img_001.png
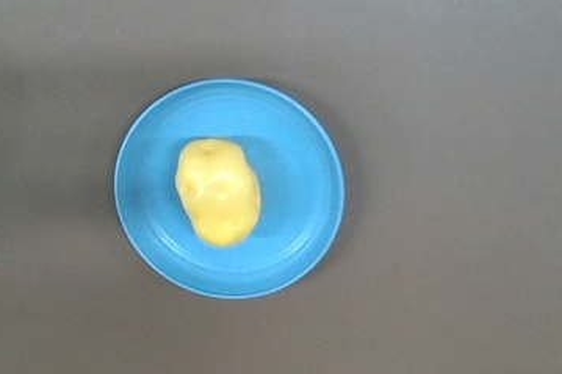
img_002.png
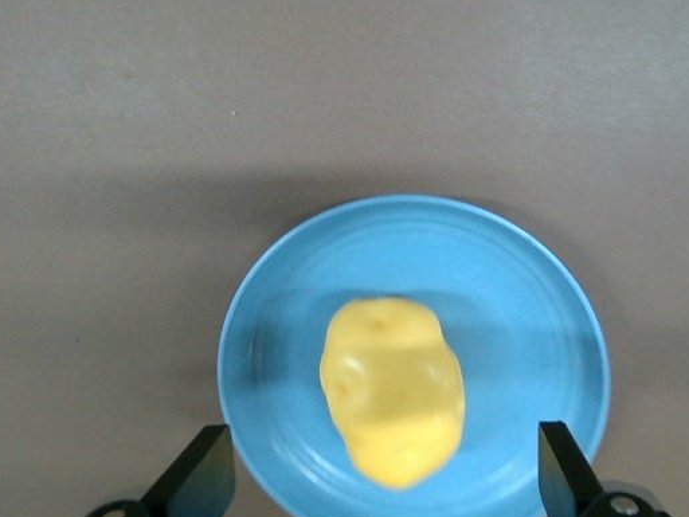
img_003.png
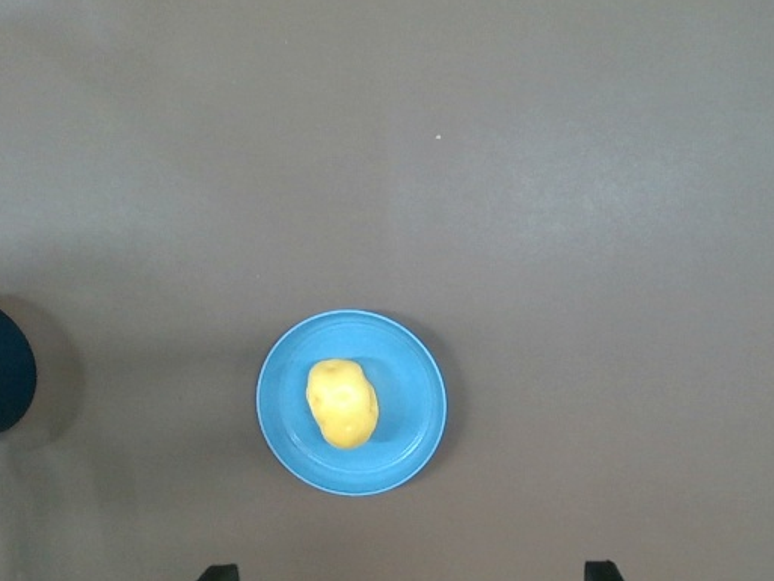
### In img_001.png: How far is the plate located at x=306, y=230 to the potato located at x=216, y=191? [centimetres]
I get 9.9cm.

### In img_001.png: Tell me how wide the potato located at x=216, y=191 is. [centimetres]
roughly 6.3cm

